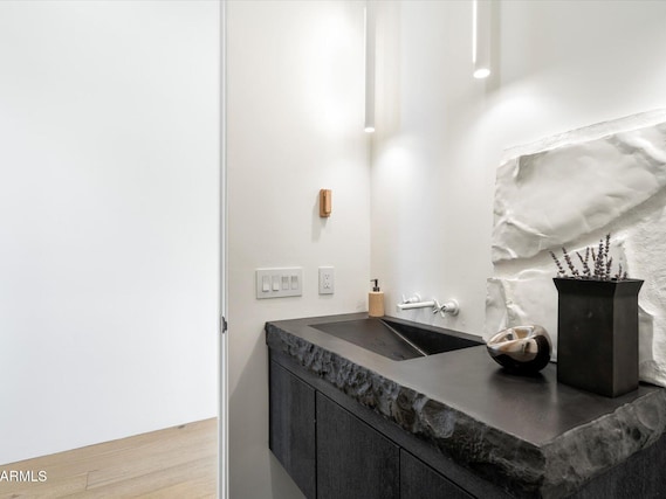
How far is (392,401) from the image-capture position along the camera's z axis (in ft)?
2.66

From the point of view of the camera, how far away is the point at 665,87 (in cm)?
82

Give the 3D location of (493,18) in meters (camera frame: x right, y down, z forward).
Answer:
(0.52, -0.75, 1.20)

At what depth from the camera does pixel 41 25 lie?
7.60 feet

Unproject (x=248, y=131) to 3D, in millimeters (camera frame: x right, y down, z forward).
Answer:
(-354, -497, 1566)

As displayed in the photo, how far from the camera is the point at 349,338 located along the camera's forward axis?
59.8 inches

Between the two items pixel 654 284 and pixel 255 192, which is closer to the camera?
pixel 654 284

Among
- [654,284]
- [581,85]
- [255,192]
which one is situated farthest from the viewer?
[255,192]

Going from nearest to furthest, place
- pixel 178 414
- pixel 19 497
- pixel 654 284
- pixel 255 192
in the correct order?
1. pixel 654 284
2. pixel 255 192
3. pixel 19 497
4. pixel 178 414

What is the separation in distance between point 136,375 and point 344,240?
6.27 feet

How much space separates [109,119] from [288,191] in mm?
1719

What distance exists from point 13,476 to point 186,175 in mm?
2098

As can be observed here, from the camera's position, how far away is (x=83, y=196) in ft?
8.06

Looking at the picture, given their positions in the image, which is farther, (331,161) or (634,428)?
(331,161)

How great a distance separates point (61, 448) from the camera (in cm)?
235

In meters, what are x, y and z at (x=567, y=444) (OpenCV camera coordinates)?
(0.36, 0.30, 0.56)

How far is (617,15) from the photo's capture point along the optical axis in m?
0.90

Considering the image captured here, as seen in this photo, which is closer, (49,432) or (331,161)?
(331,161)

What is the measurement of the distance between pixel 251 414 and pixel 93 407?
1.58 metres

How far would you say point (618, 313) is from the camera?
72cm

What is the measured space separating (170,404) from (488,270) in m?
2.52

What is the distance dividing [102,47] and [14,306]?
1759 mm

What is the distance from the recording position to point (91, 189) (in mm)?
2485
